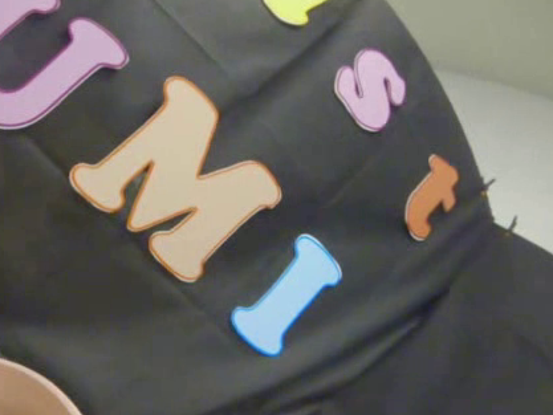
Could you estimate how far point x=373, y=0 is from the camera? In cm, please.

103.2 centimeters

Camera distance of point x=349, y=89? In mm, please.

1007 millimeters

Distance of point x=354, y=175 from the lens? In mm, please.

1033 millimeters

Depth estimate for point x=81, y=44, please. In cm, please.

65.8 centimeters

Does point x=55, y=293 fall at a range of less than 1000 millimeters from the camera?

yes

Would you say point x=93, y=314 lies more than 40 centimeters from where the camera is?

yes

